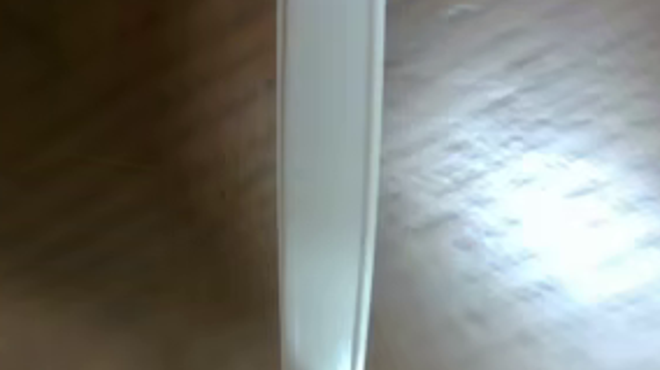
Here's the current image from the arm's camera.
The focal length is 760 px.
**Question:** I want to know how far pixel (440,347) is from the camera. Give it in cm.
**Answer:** The depth is 11.5 cm.

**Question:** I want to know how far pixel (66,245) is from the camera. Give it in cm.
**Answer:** The depth is 10.2 cm.

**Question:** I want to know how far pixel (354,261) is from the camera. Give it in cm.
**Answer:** The depth is 10.7 cm.

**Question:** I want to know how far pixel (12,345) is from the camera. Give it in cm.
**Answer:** The depth is 10.8 cm.

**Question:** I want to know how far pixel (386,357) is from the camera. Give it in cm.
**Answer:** The depth is 11.5 cm.

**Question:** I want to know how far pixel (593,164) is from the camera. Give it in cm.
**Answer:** The depth is 10.3 cm.

